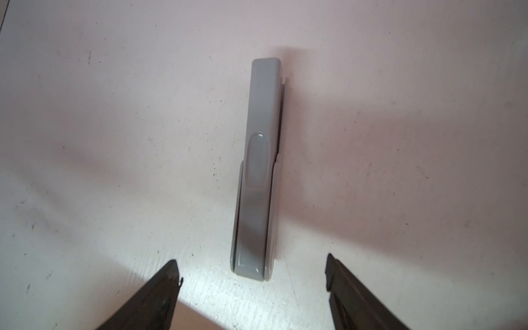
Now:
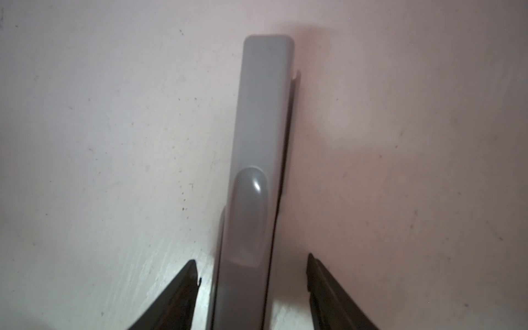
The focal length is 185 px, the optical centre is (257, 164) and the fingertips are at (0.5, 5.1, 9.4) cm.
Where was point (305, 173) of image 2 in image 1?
[295, 144]
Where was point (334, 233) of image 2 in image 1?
[317, 182]
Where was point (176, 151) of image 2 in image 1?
[208, 136]
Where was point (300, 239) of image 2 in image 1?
[294, 188]
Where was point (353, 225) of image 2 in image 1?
[329, 176]
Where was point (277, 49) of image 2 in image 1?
[271, 66]
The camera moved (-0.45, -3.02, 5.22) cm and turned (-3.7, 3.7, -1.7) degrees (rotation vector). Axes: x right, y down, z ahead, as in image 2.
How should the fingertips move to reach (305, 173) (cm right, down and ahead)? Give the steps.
In image 1: (295, 144)
Lens distortion: small
Corrected for the turn = (295, 144) rotated by (3.7, -3.7, 1.7) degrees = (284, 133)
Shift in y = 133 − 173 = -40 px
Pixels from centre = 133 − 164 = -31 px
Depth = (focal length × move down − pixels from centre × move ahead) / shift = (185 × (-3.02) − (-31) × 5.22) / (-40) = (-558.7 − (-161.82)) / (-40) = -396.88 / (-40) = 9.9 cm
Right of the camera = (x − centre x) × depth / focal length = (305 − 257) × 9.9 / 185 = 2.6 cm
Down from the camera = (y − centre y) × depth / focal length = (173 − 164) × 9.9 / 185 = 0.5 cm
Offset = (right, down, depth) − fingertips = (2.6, 0.5, 9.9) − (0.5, 5.1, 9.4) = (2.1, -4.6, 0.5) cm
Is that point where the fingertips would close? no
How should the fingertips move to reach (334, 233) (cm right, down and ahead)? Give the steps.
In image 1: (317, 182)
Lens distortion: small
Corrected for the turn = (317, 182) rotated by (3.7, -3.7, 1.7) degrees = (303, 171)
Shift in y = 171 − 233 = -62 px
Pixels from centre = 171 − 164 = 7 px
Depth = (focal length × move down − pixels from centre × move ahead) / shift = (185 × (-3.02) − 7 × 5.22) / (-62) = (-558.7 − 36.54) / (-62) = -595.24 / (-62) = 9.6 cm
Right of the camera ≈ 4.0 cm
Down from the camera ≈ 3.3 cm
Offset = (right, down, depth) − fingertips = (4.0, 3.3, 9.6) − (0.5, 5.1, 9.4) = (3.5, -1.8, 0.2) cm
Is that point where the fingertips would close? maybe
